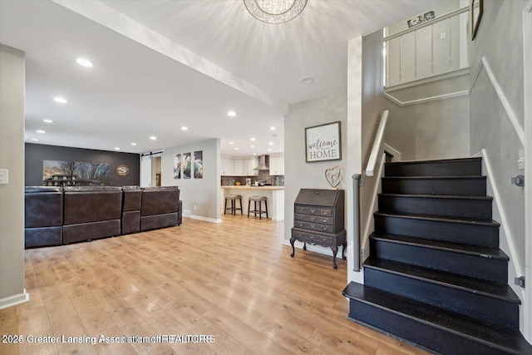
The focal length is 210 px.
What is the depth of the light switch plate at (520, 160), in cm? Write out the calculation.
Opposite edges: (521, 148), (520, 170)
True size ~ 12.5 cm
Size in pixels = sqrt((521 - 520)**2 + (170 - 148)**2) = 22 px
Depth = focal length * true size / size in pixels = 210 * 12.5 / 22 = 119.3 cm
